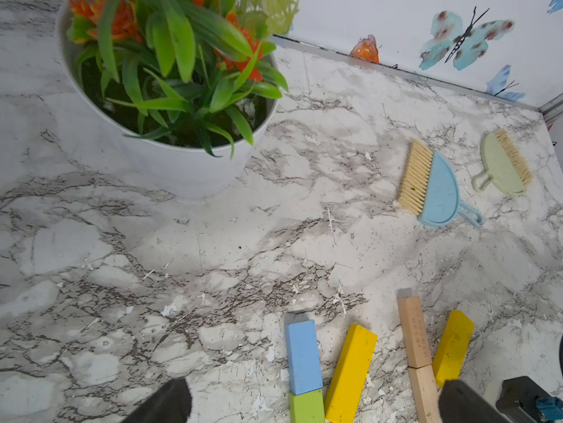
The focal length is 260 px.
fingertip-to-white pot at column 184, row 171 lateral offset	8.9 centimeters left
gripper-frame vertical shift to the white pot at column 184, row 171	4.5 centimeters up
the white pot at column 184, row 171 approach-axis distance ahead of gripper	12.3 centimeters
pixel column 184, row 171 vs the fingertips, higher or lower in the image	higher
